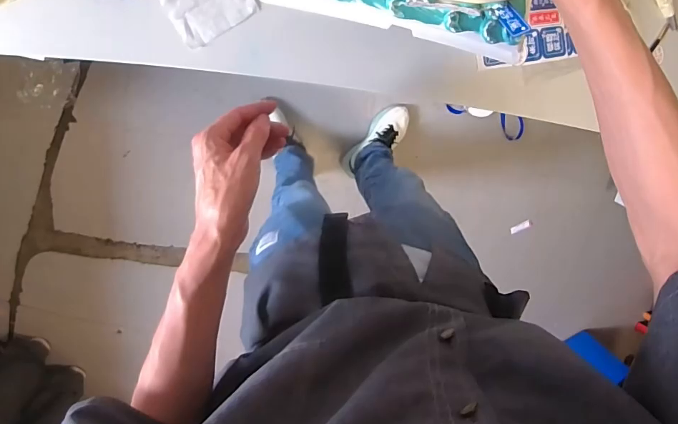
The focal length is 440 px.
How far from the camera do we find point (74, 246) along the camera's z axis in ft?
4.501

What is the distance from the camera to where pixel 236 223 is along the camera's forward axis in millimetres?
385

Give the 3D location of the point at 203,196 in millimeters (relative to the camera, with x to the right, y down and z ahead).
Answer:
(-119, -12, 378)

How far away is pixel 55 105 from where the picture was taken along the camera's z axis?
1.174 m

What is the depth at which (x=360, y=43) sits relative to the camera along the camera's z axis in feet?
1.874

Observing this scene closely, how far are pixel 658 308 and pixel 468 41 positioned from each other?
340 mm

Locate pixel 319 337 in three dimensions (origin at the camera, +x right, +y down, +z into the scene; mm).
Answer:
(-14, 102, 345)

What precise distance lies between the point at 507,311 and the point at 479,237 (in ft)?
4.111

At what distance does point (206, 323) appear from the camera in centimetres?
38.4

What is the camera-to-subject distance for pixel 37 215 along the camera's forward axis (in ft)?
4.292

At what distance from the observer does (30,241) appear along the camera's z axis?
1334 millimetres

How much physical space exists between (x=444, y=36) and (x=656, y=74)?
0.255 metres

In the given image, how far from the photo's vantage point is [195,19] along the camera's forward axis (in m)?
0.510

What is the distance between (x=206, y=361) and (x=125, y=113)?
113.4 centimetres

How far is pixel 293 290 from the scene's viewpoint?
468mm

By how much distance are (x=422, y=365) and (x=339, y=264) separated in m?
0.191

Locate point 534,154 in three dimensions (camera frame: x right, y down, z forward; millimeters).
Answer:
(775, -203, 1610)
